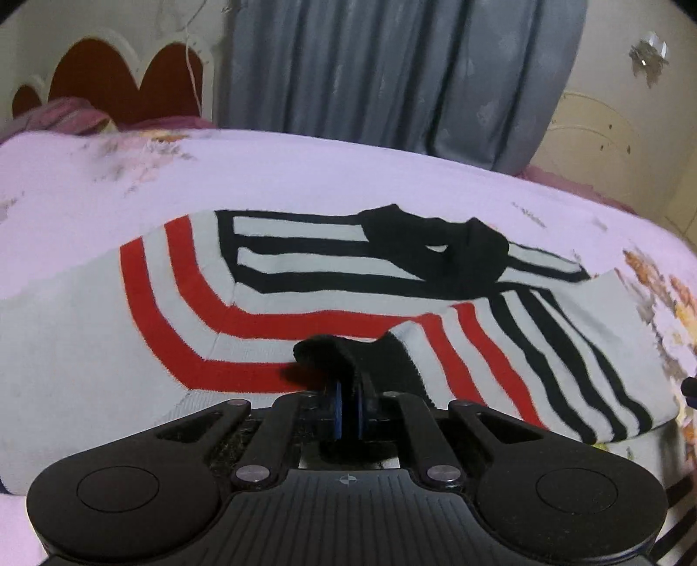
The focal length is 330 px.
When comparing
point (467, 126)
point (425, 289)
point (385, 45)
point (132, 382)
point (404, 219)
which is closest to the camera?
point (132, 382)

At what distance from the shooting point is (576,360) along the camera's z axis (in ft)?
0.68

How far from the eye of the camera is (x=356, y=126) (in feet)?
4.30

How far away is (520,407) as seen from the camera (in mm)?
177

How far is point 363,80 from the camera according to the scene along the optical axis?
1.18 m

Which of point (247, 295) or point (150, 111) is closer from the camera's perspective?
point (247, 295)

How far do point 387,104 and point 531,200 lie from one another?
1.09m

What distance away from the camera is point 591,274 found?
0.32m

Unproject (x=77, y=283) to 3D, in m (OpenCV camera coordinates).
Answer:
(-0.197, -0.014, 0.175)

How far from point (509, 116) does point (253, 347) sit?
1.64m

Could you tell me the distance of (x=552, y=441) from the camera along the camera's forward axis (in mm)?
65

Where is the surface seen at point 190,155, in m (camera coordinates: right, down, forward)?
(-0.193, -0.178, 0.333)

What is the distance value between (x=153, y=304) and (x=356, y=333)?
13.0 cm

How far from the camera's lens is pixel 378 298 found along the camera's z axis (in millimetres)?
223

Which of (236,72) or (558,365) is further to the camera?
(236,72)

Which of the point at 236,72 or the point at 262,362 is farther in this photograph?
the point at 236,72

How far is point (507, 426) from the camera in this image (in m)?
0.08

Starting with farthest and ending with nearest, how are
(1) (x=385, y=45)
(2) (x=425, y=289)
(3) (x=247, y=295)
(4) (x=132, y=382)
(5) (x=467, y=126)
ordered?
(5) (x=467, y=126), (1) (x=385, y=45), (2) (x=425, y=289), (3) (x=247, y=295), (4) (x=132, y=382)

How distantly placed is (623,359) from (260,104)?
1466 mm

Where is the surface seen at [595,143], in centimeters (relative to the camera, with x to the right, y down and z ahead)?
(148.3, -97.4, 139.0)

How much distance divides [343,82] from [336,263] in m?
1.30

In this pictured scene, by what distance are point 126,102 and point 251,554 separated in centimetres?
169.8

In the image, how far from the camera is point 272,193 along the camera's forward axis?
0.966ft
